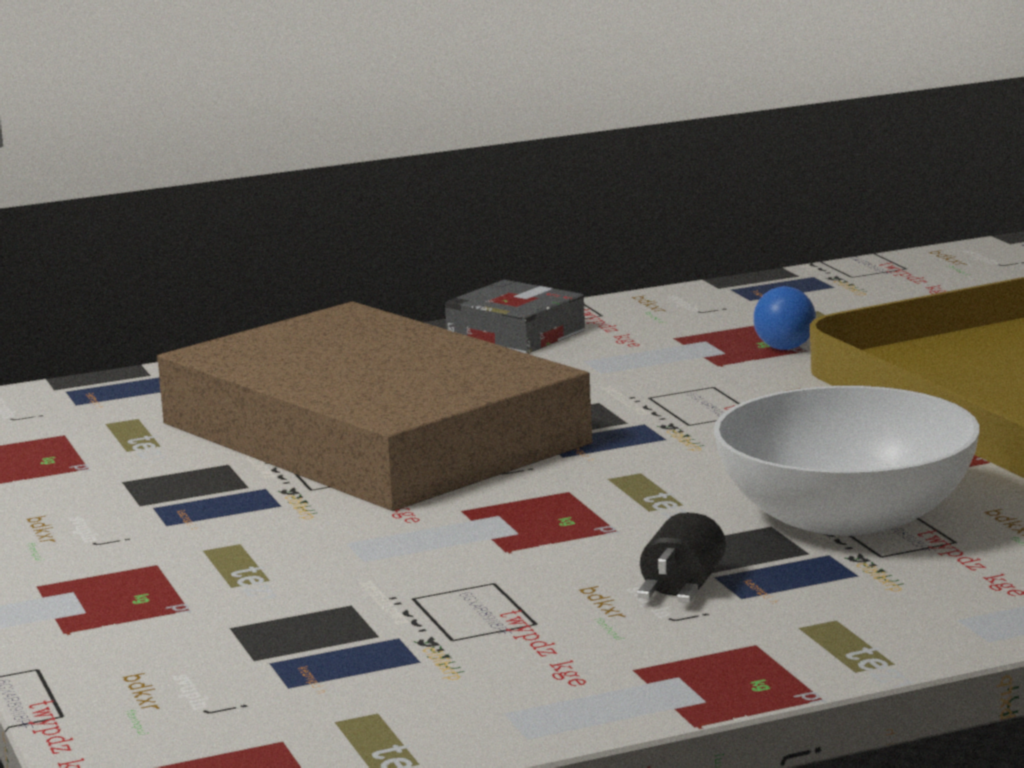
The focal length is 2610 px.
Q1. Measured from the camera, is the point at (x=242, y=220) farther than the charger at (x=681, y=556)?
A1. yes

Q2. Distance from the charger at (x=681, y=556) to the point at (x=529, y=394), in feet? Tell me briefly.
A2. 0.8 feet

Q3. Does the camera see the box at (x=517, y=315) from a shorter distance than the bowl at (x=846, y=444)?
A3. no

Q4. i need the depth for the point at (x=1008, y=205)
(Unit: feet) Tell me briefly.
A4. About 18.9 feet.

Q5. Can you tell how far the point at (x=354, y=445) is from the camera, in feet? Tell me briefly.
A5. 5.0 feet or so.

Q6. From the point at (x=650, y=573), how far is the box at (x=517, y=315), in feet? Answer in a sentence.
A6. The distance is about 1.5 feet.

